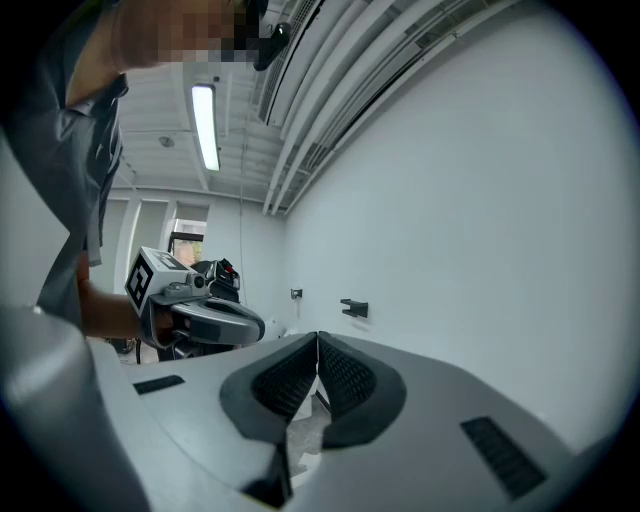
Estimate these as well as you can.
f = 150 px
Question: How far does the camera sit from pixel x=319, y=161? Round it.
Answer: 160 centimetres

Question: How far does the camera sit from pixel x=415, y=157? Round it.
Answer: 65 centimetres

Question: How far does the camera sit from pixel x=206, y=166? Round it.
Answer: 149 centimetres

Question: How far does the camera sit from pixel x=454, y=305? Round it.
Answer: 45 centimetres

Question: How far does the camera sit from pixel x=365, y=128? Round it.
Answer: 103 centimetres

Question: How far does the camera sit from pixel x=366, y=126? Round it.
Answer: 102 centimetres

